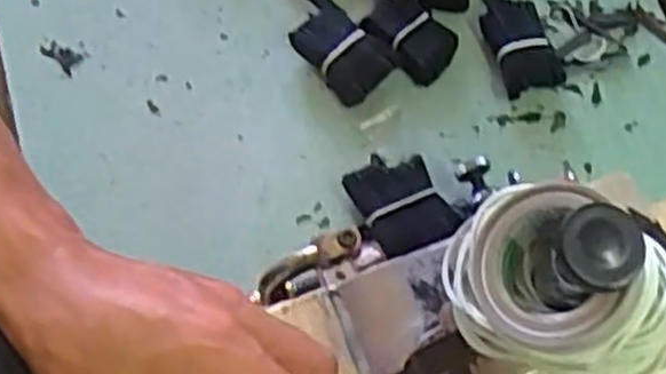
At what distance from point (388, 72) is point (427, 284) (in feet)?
0.728

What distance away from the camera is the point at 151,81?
63.0cm

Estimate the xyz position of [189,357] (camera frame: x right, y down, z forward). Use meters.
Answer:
(-0.053, 0.063, 0.334)

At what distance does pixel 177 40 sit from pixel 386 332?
0.302 metres

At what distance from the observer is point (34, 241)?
349 millimetres

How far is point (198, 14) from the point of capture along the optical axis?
64.7 cm

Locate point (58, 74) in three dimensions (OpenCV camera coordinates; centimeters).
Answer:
(-19.3, -8.0, 63.4)

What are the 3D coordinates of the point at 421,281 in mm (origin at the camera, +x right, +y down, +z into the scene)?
(44, 48, 436)

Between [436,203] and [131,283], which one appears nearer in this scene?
[131,283]

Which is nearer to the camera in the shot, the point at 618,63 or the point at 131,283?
the point at 131,283

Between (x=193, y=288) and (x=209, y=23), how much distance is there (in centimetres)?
33.6

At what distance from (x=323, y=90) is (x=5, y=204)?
0.307 metres

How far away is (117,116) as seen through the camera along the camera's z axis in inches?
24.56

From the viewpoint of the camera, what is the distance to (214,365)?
335 mm

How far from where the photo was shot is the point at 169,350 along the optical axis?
1.095 ft

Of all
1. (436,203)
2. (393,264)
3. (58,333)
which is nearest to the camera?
(58,333)

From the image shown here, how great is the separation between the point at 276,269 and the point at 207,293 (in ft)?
0.390

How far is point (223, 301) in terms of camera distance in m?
0.352

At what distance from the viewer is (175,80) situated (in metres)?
0.629

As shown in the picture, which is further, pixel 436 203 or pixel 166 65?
pixel 166 65

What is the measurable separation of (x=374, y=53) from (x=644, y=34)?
0.209 metres

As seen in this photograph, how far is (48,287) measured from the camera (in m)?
0.340

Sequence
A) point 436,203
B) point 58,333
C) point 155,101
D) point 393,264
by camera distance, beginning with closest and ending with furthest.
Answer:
1. point 58,333
2. point 393,264
3. point 436,203
4. point 155,101
